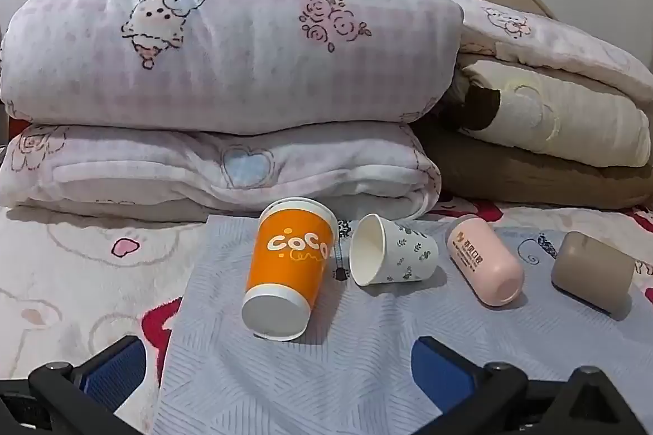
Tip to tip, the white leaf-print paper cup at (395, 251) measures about 9.7 centimeters.
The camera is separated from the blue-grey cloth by 33.7 centimeters.
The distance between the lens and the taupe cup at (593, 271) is 38.6 centimeters.
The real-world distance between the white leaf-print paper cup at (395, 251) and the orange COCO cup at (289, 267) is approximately 11.4 centimeters.
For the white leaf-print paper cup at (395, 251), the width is 6.5 centimeters.
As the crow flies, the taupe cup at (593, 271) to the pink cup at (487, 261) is 15.3 centimeters.
